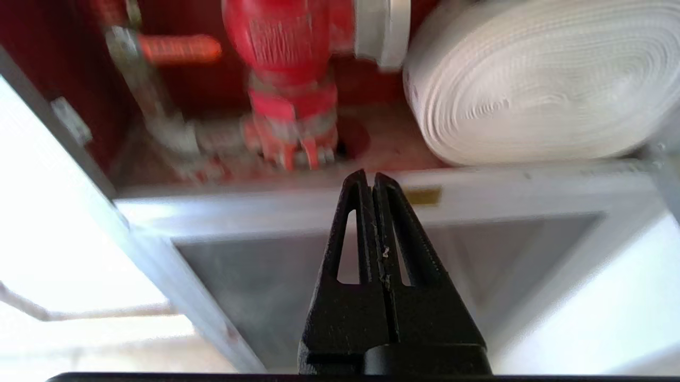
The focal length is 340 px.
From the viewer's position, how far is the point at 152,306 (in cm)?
105.6

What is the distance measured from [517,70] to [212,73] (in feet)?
1.114

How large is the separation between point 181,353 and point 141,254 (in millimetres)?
908

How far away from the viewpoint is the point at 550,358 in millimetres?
691

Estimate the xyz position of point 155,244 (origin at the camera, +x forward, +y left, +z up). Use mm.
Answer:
(417, 223, -65)

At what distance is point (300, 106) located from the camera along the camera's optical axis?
337mm

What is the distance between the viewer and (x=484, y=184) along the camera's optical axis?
36.4cm

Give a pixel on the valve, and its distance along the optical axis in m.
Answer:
(286, 36), 0.273 m

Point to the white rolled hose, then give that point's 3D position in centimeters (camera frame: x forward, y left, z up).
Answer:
(536, 79), at (31.3, -18.1, 10.2)

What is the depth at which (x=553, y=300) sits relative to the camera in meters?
0.621

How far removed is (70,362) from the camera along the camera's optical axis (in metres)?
1.141

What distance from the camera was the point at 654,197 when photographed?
0.389m

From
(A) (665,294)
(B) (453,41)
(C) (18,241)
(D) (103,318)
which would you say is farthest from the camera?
(D) (103,318)

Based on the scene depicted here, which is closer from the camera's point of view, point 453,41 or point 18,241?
point 453,41

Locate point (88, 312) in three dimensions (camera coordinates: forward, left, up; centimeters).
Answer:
(105.5, 77.1, -37.6)

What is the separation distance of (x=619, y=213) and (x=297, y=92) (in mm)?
410

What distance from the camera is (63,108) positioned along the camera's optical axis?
0.988ft

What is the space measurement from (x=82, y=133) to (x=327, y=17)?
24.9 cm

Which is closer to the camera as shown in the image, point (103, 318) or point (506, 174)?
point (506, 174)
